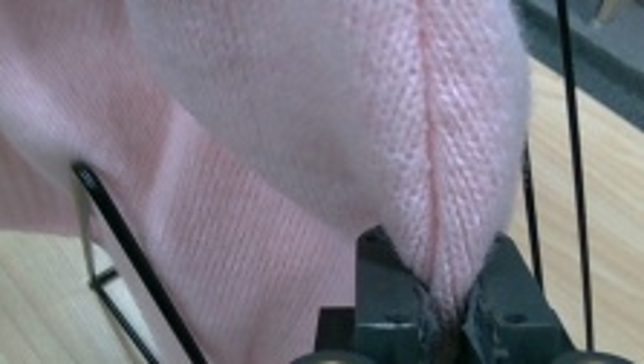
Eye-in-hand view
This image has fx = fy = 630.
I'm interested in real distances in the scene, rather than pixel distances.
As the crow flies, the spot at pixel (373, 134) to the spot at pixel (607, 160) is 13 inches.
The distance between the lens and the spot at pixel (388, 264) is 4 inches.
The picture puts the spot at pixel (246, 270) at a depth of 6 inches.
